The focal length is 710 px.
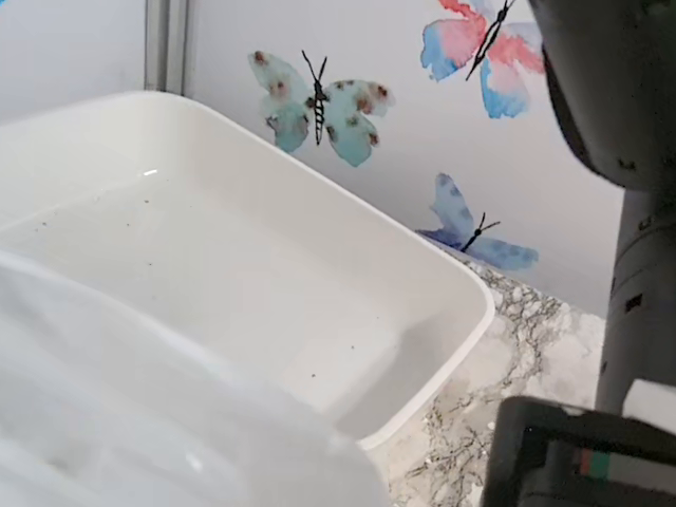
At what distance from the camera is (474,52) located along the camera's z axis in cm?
73.4

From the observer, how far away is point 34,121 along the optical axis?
59.4cm

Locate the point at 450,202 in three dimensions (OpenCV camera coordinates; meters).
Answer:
(0.131, -0.052, 0.816)

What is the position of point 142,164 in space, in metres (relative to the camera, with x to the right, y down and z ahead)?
(-0.154, -0.063, 0.679)

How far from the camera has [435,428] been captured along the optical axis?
0.536 m

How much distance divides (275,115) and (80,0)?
8.38 inches

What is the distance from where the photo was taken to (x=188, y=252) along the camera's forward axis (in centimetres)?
63.2

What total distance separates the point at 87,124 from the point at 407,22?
30.8 cm

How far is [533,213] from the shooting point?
2.572 feet

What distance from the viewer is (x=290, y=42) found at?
2.639 feet

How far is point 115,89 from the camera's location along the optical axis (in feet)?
2.536

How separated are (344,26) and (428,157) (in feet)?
0.473

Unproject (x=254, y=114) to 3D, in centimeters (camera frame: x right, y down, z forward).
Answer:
(-8.0, -13.5, 85.7)

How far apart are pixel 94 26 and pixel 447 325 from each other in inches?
15.41

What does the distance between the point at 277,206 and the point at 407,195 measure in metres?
0.221

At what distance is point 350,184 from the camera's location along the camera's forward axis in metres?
0.852

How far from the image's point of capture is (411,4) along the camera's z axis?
73.9cm
